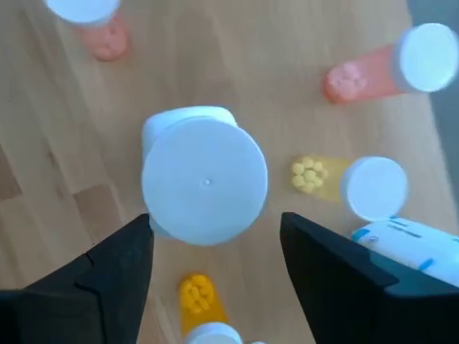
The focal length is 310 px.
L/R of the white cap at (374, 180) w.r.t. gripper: right
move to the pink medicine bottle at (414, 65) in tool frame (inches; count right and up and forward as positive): [3.0, 2.1, 1.2]
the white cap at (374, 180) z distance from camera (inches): 4.8
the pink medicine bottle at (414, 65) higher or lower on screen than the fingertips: higher
